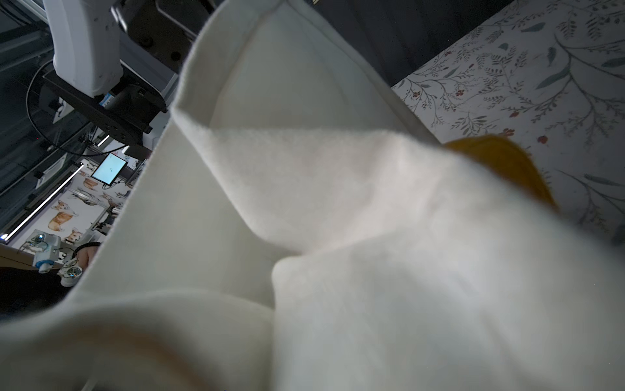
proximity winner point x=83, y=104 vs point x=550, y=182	Point x=550, y=182
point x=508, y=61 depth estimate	0.363 m
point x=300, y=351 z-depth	0.068 m
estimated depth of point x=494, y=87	0.355 m
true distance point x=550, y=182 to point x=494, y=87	0.187 m
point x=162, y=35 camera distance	0.134 m
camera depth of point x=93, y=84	0.295 m
